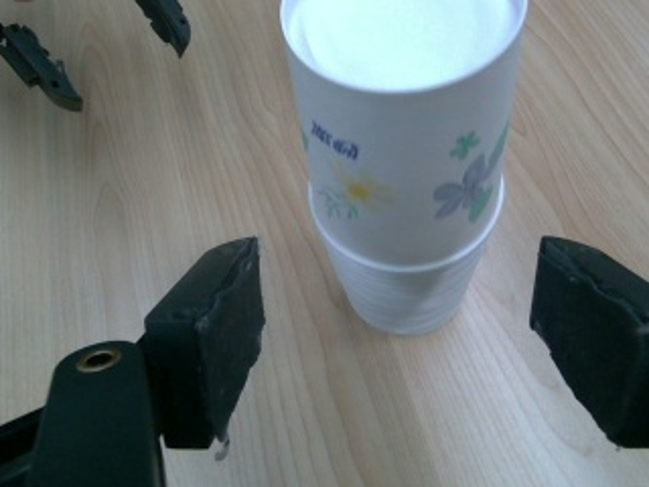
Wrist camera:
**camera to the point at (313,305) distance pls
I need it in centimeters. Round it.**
27 cm

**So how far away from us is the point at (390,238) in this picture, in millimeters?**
140 mm

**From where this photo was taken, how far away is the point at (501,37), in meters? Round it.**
0.09 m

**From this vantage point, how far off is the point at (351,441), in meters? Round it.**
0.23 m

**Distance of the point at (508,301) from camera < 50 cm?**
yep

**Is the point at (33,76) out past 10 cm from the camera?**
yep

